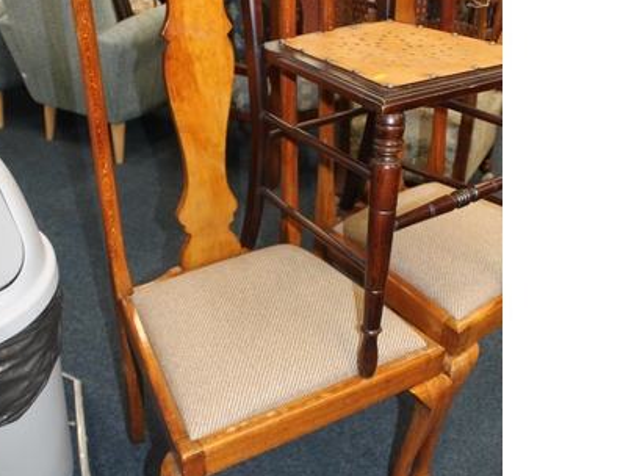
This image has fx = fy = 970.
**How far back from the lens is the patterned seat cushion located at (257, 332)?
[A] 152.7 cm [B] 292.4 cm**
A

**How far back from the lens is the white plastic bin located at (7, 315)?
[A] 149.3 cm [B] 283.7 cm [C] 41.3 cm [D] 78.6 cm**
A

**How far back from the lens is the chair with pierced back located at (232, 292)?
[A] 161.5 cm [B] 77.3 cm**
A

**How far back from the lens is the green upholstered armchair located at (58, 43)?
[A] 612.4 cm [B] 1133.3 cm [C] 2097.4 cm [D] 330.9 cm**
D

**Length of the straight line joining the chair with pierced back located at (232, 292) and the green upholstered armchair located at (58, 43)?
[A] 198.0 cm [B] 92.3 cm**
A

